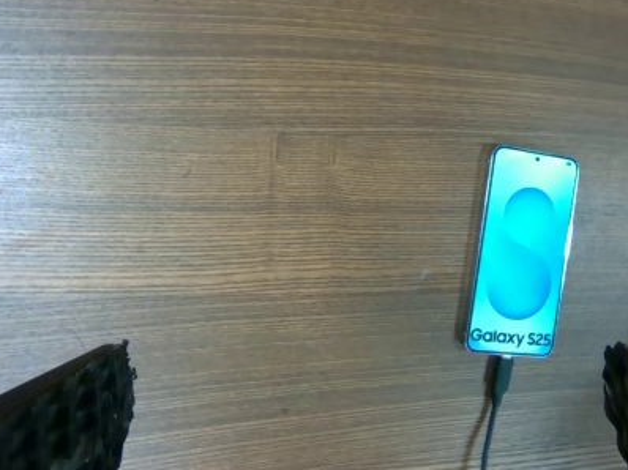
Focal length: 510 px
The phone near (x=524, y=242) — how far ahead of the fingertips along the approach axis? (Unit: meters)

about 0.240 m

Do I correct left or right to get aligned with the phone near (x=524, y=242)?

right

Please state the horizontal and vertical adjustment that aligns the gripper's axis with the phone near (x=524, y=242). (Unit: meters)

right: 0.103 m, then down: 0.123 m

